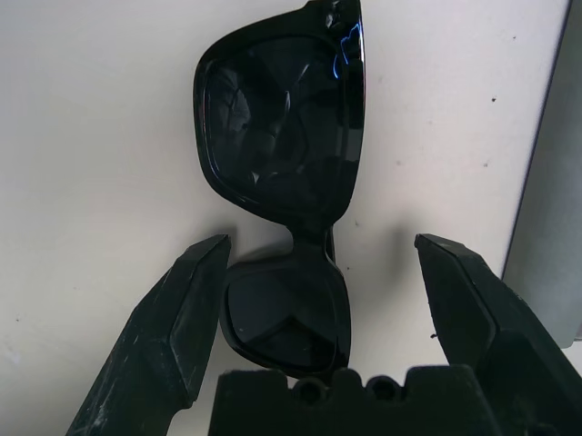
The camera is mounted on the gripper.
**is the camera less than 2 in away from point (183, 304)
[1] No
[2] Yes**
1

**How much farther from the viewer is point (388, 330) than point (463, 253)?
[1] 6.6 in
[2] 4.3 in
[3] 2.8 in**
3

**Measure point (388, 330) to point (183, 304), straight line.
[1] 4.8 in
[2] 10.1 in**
1

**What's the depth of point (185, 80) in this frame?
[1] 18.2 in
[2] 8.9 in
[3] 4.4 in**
3

